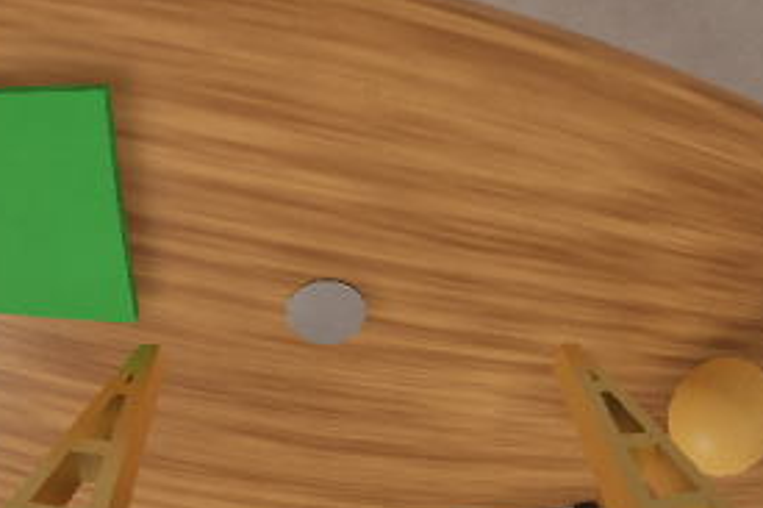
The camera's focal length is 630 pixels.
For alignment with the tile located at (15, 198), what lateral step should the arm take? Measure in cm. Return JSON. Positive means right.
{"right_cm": -9.4}
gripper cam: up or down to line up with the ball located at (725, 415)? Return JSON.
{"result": "down"}
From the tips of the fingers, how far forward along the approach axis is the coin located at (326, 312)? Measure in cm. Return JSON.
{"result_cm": 4.9}
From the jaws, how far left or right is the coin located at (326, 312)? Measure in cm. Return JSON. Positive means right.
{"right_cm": -0.7}
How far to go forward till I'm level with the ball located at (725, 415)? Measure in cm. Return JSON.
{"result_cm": 2.0}
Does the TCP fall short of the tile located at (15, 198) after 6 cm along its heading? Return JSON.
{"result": false}
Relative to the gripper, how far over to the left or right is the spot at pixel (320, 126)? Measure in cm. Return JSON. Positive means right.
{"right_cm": -0.9}
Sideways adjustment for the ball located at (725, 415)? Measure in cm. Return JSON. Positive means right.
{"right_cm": 12.4}
